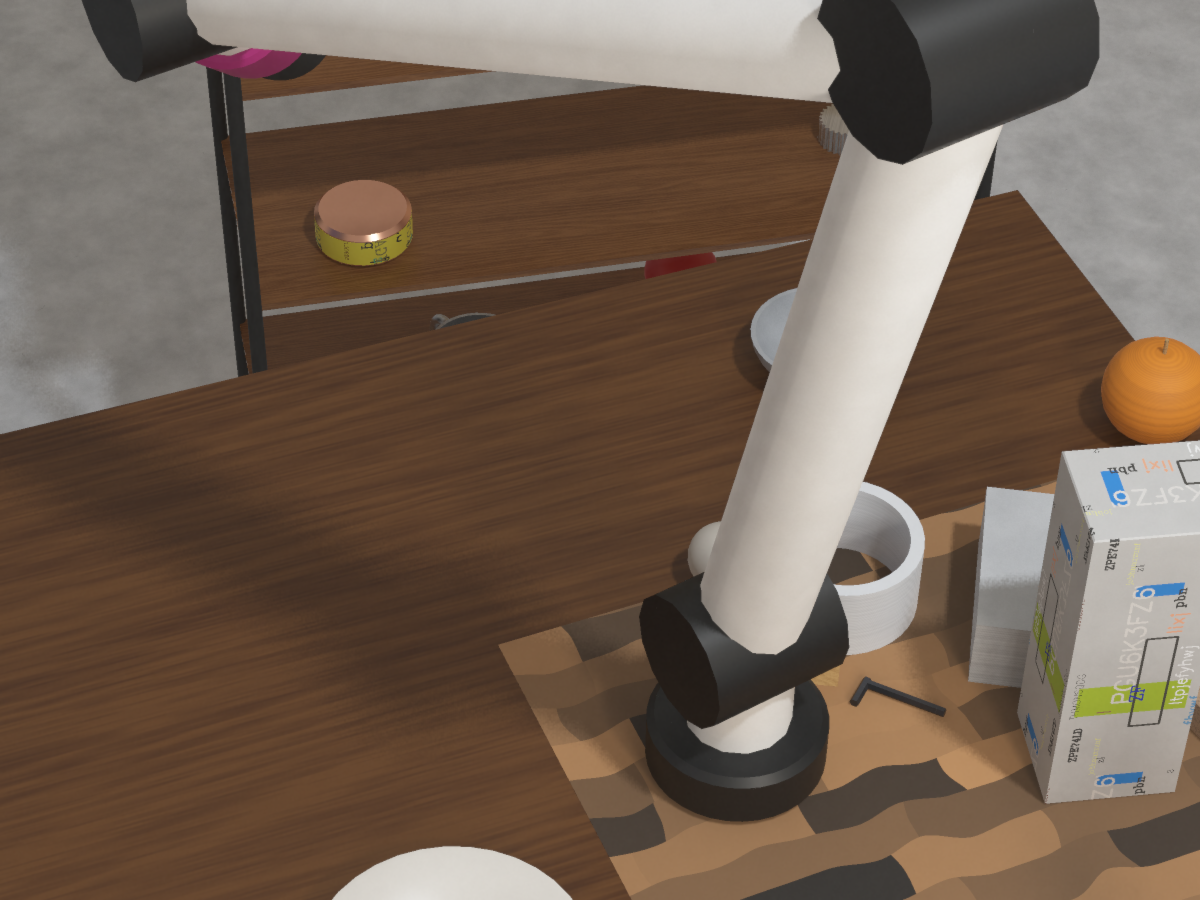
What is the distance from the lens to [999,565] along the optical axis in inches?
61.74

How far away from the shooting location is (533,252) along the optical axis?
2489mm

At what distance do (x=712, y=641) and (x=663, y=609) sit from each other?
0.118 ft

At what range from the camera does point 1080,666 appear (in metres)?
1.431

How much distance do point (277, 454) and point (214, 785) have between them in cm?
25.4

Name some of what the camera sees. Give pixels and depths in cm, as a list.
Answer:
- hex key (894,695): 155.5 cm

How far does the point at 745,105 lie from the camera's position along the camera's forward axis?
2.646 metres

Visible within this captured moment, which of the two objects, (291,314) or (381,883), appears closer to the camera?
(381,883)

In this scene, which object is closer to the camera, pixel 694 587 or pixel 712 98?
pixel 694 587

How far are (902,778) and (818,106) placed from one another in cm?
123.4

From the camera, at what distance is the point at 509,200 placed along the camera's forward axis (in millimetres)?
2541

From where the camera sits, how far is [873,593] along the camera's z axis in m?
1.549

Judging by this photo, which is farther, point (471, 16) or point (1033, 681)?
point (1033, 681)

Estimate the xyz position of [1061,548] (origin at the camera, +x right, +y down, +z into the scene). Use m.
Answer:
(0.232, 0.049, 1.430)

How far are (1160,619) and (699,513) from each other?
33.4cm

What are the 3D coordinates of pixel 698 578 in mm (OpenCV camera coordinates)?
(50, 65, 1444)

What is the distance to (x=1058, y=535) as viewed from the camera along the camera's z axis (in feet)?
4.703

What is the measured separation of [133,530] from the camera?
64.76 inches
